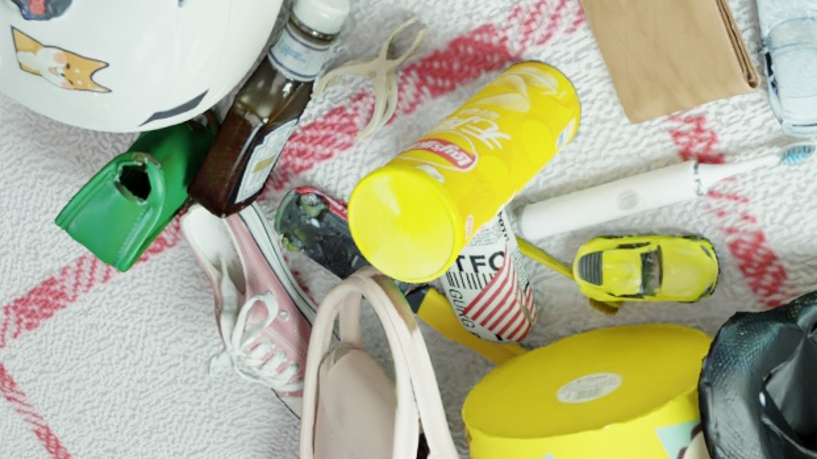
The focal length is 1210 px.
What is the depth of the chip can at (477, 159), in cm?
76.9
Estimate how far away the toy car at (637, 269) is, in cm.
85.5
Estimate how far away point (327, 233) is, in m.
0.923
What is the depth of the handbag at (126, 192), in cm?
94.3
